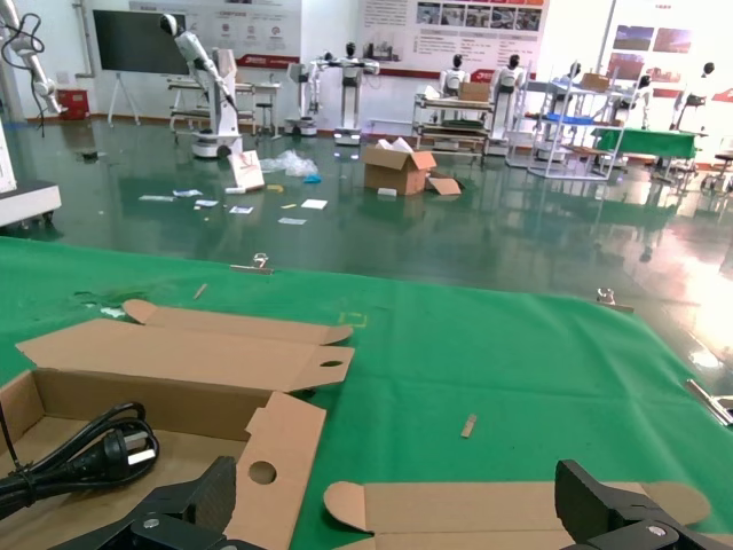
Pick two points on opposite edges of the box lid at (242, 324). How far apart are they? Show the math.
Physical size: about 29.9 cm
Opposite edges: (123, 310), (346, 338)
Apparent size = sqrt((346 - 123)^2 + (338 - 310)^2) = 225 px
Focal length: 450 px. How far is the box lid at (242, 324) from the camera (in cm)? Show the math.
Depth = focal length * physical size / apparent size = 450 * 29.9 / 225 = 59.8 cm
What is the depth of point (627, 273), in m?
2.756
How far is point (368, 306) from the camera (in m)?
0.671
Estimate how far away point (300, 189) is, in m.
4.069
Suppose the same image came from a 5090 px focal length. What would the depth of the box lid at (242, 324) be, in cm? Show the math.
Depth = focal length * physical size / apparent size = 5090 * 29.9 / 225 = 676.4 cm
